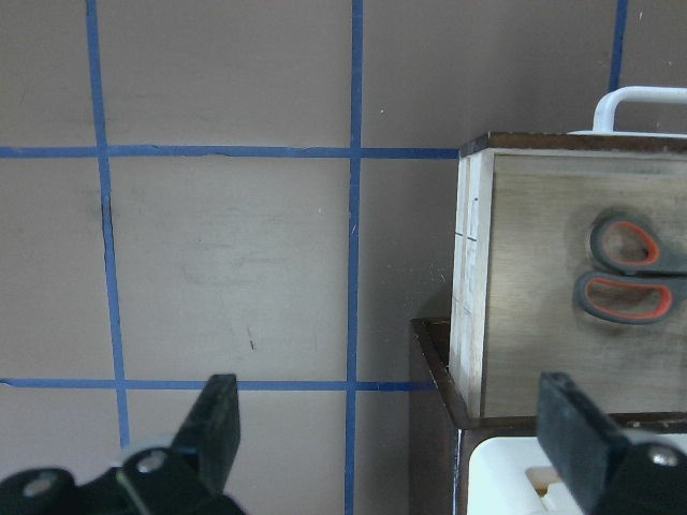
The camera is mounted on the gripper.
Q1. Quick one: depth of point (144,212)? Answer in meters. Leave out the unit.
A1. 0.485

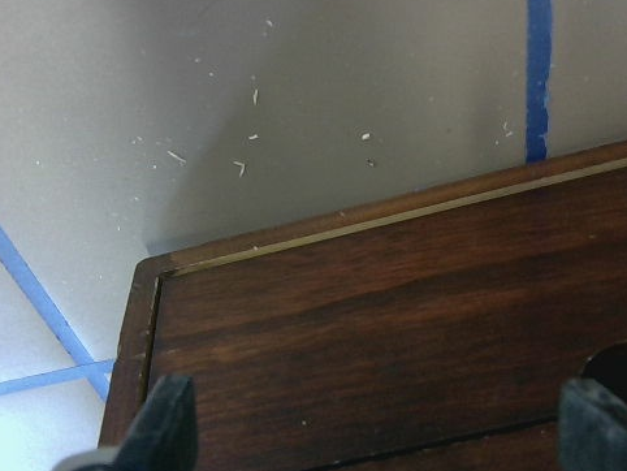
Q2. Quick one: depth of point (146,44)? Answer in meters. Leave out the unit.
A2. 0.220

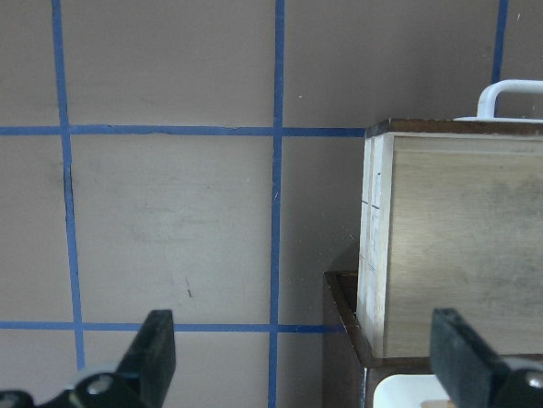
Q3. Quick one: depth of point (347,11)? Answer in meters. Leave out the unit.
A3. 0.464

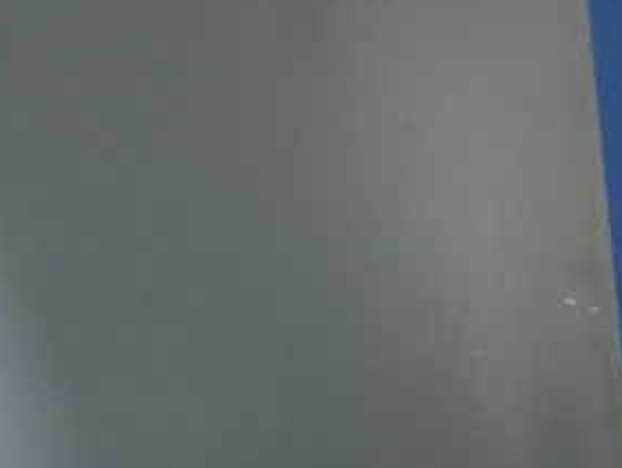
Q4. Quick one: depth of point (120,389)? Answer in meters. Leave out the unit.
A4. 0.241

